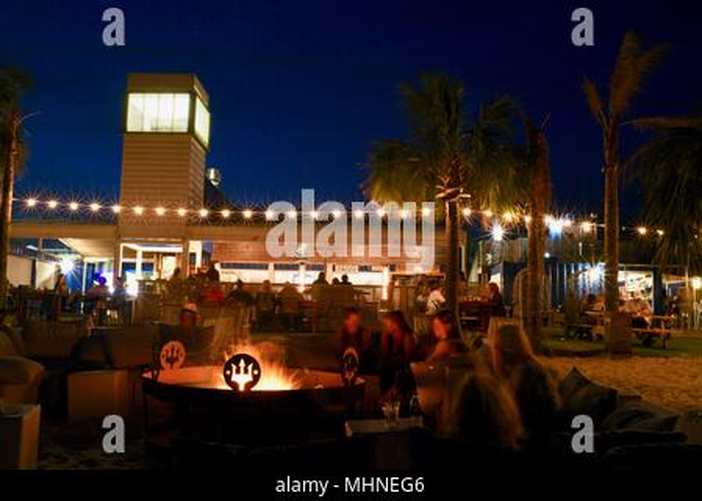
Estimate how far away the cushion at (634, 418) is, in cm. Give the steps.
Edges: (606, 416), (677, 418)
Real span ≈ 36.5 cm
Span in pixels = √((677 − 606)² + (418 − 416)²) = 71 px
Focal length ≈ 660 px
Depth = focal length × real span ÷ span in pixels = 660 × 36.5 ÷ 71 = 339.3 cm
